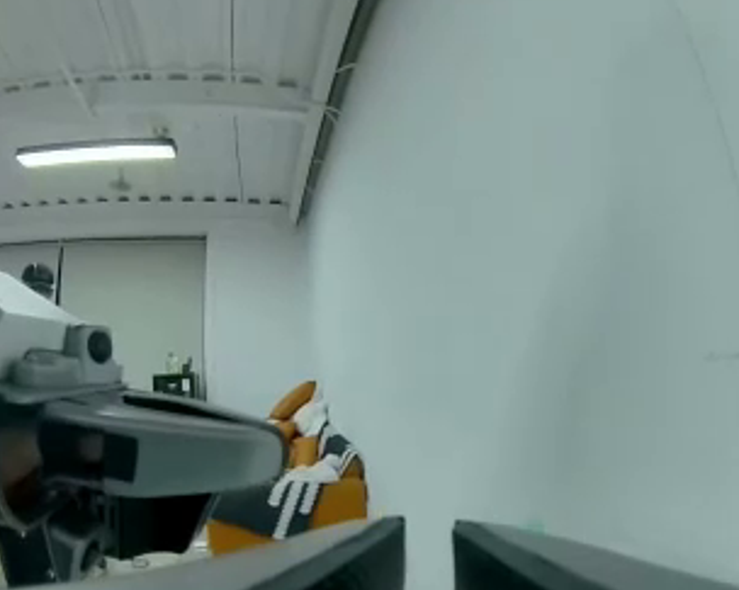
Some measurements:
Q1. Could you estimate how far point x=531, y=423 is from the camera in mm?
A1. 522 mm.

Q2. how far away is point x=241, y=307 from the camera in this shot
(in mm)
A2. 3772 mm.

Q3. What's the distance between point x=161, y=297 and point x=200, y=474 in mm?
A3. 4220 mm.

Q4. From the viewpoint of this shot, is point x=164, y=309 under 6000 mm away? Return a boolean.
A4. True

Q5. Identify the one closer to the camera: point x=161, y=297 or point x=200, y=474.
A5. Point x=200, y=474.

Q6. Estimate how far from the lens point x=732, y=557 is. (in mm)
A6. 188 mm.

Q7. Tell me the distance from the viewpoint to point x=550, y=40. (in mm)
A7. 499 mm.

